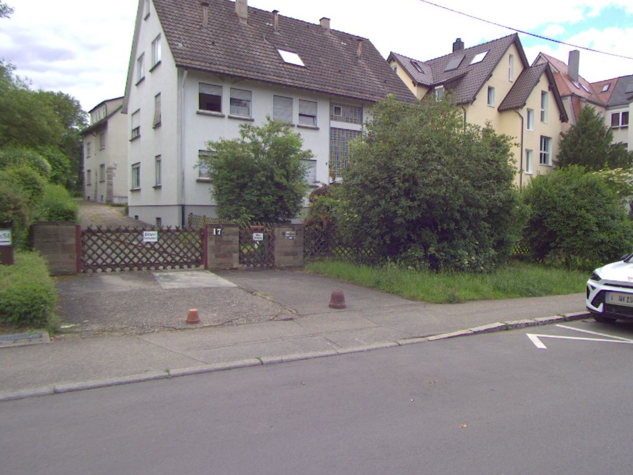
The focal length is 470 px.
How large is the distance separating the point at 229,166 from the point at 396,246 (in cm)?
878

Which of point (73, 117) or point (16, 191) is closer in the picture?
point (16, 191)

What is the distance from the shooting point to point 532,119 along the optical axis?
33305 millimetres

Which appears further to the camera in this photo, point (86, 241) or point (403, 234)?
point (403, 234)

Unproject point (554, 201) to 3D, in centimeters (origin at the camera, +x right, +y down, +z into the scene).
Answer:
(771, -111, 1496)

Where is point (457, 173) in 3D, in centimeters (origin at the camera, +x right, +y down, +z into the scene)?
(339, -149, 1118)

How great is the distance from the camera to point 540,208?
16.0 meters

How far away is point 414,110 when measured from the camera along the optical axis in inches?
446

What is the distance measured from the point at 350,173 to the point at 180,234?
4.88 m

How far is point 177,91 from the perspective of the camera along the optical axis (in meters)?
19.9

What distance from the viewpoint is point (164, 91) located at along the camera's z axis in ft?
70.3

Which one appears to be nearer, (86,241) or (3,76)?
(86,241)

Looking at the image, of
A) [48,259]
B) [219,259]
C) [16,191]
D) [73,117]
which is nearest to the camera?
[48,259]

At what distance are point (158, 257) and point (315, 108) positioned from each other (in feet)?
56.0

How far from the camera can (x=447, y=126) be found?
1190 cm

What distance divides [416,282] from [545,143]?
32.9 metres

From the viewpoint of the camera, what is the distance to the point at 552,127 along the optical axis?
116 feet

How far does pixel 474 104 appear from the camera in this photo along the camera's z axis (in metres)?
12.8

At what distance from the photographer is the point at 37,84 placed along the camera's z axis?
1514 inches

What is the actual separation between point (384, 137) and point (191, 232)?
5634 millimetres

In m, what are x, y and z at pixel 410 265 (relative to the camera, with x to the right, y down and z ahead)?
(1.83, 0.53, 9.16)

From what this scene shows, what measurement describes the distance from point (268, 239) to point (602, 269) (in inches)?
315

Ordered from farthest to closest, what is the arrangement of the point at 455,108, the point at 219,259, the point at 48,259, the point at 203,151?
the point at 203,151 > the point at 455,108 > the point at 219,259 > the point at 48,259
